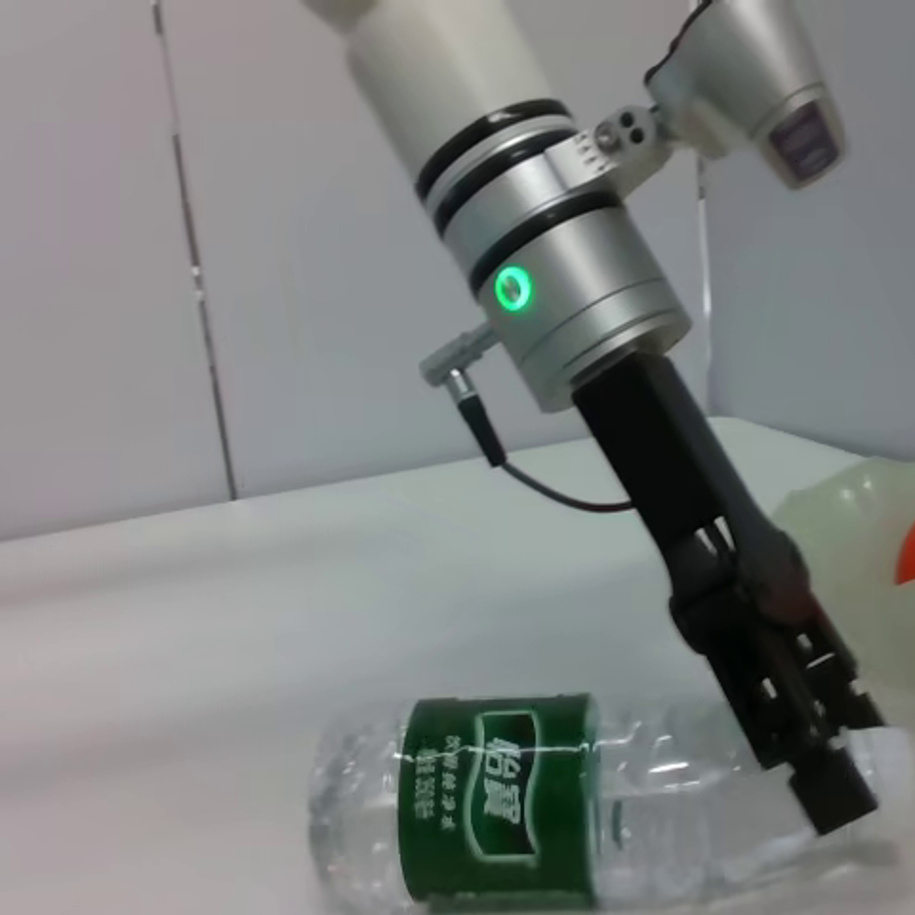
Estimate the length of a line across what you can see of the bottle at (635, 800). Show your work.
Real span ~ 17.7 cm
Opposite edges: (311, 809), (910, 794)
Apparent span = sqrt((910 - 311)**2 + (809 - 794)**2) = 599 px
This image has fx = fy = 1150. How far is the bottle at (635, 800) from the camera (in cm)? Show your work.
Depth = focal length * real span / apparent span = 1150 * 17.7 / 599 = 34.0 cm
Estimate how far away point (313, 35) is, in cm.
81.3
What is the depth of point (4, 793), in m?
0.456
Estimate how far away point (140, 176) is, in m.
0.790
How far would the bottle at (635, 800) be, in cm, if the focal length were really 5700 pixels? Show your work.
Depth = focal length * real span / apparent span = 5700 * 17.7 / 599 = 168.4 cm
